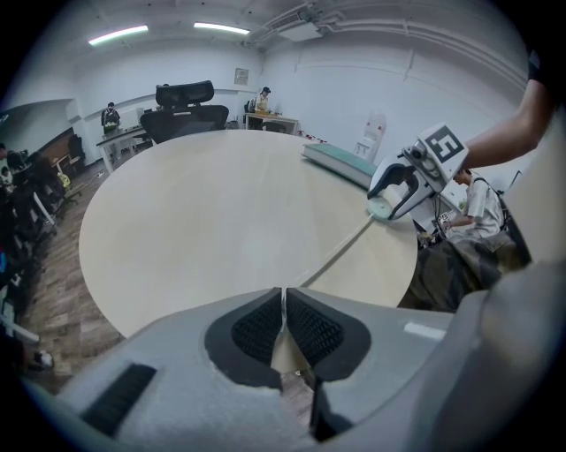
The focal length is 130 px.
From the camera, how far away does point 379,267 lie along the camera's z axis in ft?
0.51

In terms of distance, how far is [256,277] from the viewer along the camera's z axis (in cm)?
12.6

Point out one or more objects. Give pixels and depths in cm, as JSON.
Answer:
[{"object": "tape", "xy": [340, 252], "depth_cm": 16.6}, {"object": "case", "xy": [382, 209], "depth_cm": 21.6}]

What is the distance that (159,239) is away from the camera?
0.433 ft

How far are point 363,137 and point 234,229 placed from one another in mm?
2631

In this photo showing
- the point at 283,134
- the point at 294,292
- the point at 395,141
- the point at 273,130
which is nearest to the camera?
the point at 294,292

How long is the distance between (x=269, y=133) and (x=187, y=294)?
864 millimetres

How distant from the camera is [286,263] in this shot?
0.14m

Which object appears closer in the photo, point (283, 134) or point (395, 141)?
point (283, 134)

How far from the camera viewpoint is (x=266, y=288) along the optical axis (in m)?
0.12

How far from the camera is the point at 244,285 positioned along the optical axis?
11.8 cm

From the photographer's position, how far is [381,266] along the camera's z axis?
15.7cm

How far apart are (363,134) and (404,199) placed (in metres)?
2.53

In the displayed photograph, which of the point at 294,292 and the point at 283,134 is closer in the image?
the point at 294,292

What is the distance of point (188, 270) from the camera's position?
0.382 ft

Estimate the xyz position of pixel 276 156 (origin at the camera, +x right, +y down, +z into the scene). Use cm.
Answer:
(-2.3, -20.8, 39.9)

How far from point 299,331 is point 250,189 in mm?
223

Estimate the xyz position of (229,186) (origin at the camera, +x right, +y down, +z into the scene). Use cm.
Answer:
(-10.2, -6.7, 23.7)
